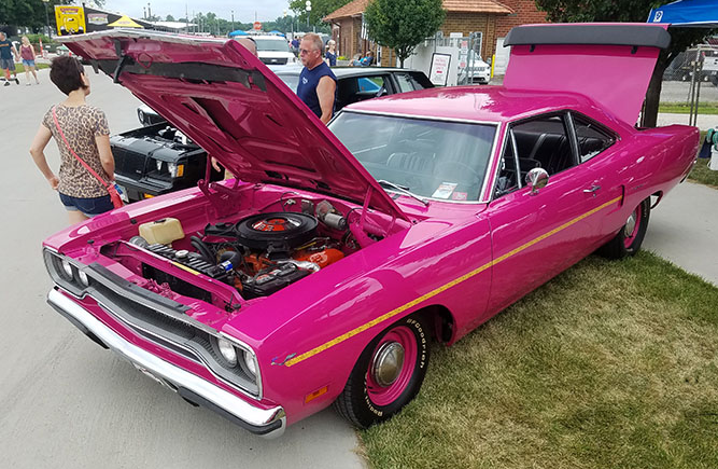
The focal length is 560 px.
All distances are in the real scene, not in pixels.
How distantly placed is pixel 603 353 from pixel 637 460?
100 cm

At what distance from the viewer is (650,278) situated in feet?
15.5

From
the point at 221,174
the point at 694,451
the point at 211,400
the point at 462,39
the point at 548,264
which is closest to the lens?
the point at 211,400

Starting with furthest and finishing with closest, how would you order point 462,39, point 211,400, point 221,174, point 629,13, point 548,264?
point 462,39 → point 629,13 → point 221,174 → point 548,264 → point 211,400

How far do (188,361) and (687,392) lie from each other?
2.81m

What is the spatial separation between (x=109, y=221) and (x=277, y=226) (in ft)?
3.57

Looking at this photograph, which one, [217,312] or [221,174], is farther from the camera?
[221,174]

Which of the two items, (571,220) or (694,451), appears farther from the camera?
(571,220)

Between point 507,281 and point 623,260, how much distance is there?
2.23 meters

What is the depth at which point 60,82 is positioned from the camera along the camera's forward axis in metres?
3.67

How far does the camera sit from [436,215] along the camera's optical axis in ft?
10.6

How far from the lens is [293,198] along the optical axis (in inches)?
153

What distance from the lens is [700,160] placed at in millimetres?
9229

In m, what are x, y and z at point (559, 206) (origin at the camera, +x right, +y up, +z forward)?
(1.33, 0.19, 3.72)

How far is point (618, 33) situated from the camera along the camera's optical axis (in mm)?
5399

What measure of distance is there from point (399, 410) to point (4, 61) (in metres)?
22.0

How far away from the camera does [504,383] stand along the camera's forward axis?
10.9ft

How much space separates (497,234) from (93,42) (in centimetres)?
241

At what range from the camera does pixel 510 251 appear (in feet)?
11.0

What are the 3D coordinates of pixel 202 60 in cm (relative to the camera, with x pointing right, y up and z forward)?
(-70, 78, 249)

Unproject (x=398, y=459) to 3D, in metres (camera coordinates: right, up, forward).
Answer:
(0.19, -1.09, 2.72)

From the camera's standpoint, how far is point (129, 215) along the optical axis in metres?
3.61

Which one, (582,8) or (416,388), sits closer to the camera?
(416,388)
